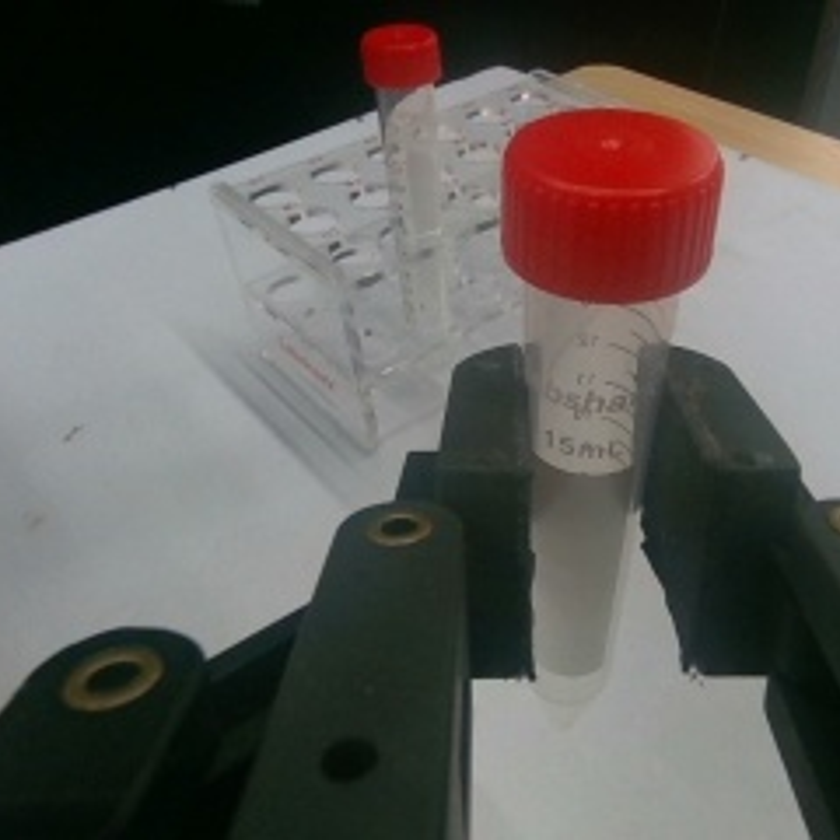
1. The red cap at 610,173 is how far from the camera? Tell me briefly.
I'd estimate 0.063 m.
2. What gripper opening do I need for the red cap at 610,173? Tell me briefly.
Around 0.019 m across.
